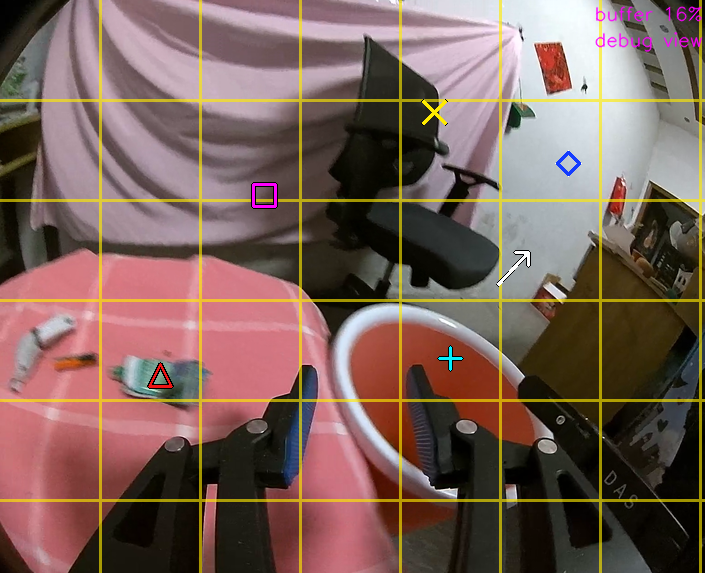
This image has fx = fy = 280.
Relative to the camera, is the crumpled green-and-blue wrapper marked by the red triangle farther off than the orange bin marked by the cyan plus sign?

Nope

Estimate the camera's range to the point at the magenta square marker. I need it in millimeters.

I'd estimate 889 millimetres.

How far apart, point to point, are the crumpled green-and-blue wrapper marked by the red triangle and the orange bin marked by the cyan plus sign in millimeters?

365 millimetres or so.

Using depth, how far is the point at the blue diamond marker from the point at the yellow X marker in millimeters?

1224 millimetres or so.

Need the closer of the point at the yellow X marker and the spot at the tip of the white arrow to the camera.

I'd say the point at the yellow X marker.

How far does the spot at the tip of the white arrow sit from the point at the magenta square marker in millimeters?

Roughly 1697 millimetres.

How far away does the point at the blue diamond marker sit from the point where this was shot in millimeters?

Roughly 1312 millimetres.

